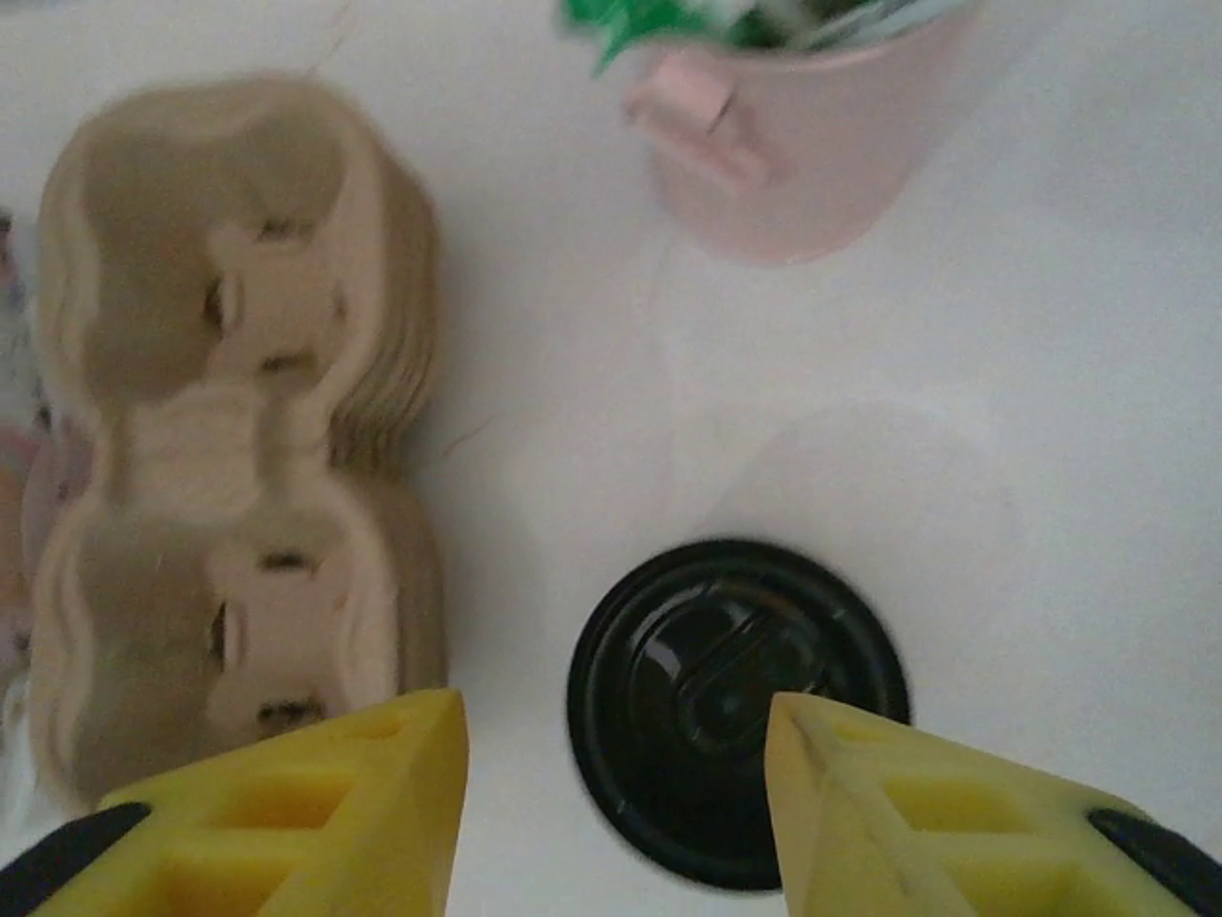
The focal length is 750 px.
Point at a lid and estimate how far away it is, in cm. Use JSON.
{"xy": [718, 625], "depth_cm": 21.3}
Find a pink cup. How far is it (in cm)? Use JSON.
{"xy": [783, 151], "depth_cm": 19.0}
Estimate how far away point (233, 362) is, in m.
0.242
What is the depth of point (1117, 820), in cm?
6.3
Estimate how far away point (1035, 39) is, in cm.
26.4
